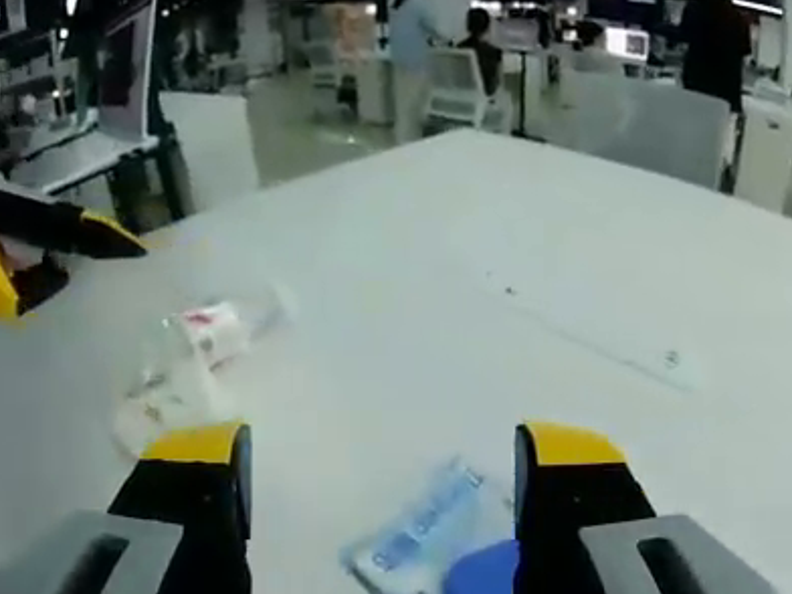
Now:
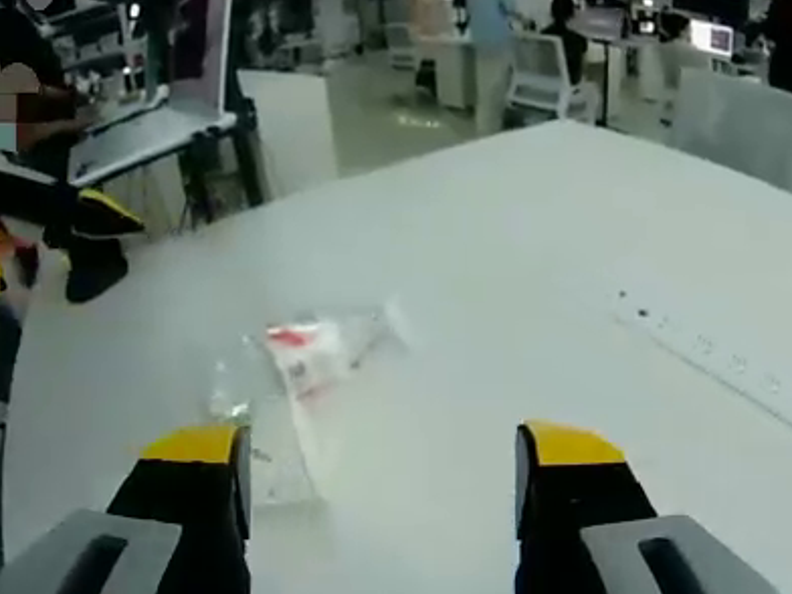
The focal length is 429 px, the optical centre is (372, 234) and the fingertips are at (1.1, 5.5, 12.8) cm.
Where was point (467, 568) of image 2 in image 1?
[361, 506]
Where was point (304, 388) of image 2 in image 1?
[220, 374]
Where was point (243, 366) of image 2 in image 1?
[170, 365]
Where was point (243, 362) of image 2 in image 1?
[169, 361]
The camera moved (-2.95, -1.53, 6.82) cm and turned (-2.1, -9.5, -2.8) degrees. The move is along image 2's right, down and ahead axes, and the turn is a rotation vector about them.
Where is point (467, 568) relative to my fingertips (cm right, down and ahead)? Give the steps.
In image 1: (361, 506)
Lens distortion: too large to triangulate
Depth by eye ≈ 18.5 cm
Right of the camera ≈ 5.4 cm
Down from the camera ≈ 19.2 cm
From the fingertips = (right, down, depth) - fingertips = (5.4, 19.2, 18.5) - (1.1, 5.5, 12.8) = (4.3, 13.7, 5.7) cm
Between the fingers? no
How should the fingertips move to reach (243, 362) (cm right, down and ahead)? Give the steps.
In image 1: (169, 361)
Lens distortion: too large to triangulate
Depth by eye ≈ 29.9 cm
Right of the camera ≈ -9.6 cm
Down from the camera ≈ 9.6 cm
From the fingertips = (right, down, depth) - fingertips = (-9.6, 9.6, 29.9) - (1.1, 5.5, 12.8) = (-10.7, 4.1, 17.1) cm
Between the fingers? no
